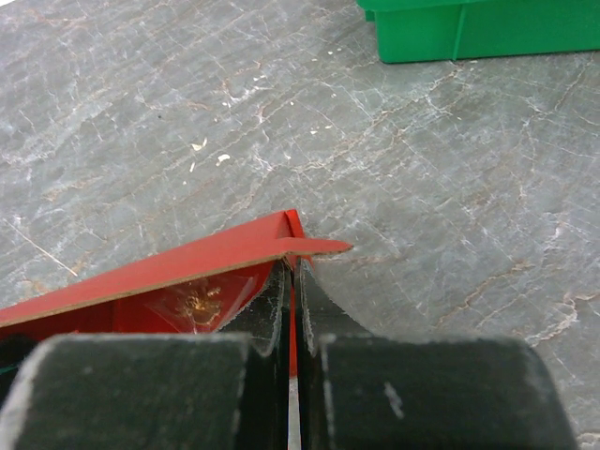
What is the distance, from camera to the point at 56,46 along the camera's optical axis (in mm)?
363

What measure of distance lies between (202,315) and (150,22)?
0.979 feet

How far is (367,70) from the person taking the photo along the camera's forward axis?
26.3 centimetres

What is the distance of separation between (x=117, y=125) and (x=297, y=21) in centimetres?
17.1

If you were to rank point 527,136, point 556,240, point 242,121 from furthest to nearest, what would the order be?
point 242,121
point 527,136
point 556,240

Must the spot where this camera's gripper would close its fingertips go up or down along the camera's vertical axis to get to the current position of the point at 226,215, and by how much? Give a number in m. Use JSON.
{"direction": "up", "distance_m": 0.025}

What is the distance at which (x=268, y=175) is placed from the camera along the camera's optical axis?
239 millimetres

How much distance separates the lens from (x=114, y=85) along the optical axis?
315 millimetres

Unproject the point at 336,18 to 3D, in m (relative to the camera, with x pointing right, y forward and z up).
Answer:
(0.031, 0.296, 0.169)

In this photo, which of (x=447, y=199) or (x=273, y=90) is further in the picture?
(x=273, y=90)

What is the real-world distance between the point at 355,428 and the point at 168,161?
0.854 feet

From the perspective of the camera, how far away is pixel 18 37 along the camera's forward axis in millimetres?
385

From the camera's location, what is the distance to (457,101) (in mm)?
236

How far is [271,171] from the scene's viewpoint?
240 mm

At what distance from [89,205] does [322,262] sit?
175 millimetres

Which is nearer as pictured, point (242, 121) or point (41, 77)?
point (242, 121)

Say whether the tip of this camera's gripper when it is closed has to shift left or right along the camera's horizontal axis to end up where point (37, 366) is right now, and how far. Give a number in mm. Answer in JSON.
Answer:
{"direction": "left", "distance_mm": 22}

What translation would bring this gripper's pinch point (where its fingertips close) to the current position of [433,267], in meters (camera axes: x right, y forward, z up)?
(0.073, 0.042, -0.004)

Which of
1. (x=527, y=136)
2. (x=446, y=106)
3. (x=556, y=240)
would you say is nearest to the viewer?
(x=556, y=240)

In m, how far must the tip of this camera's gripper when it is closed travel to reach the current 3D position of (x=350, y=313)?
0.057

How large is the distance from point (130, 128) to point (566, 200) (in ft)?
0.973

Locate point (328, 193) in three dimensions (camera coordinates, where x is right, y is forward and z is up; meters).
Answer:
(0.018, 0.224, 0.019)

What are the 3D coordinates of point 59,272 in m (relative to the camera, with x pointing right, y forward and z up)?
(-0.157, 0.238, -0.031)

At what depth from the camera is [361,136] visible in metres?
0.238

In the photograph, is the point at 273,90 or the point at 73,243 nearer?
the point at 73,243

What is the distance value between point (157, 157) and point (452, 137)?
20.2cm

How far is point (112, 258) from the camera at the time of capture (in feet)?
0.770
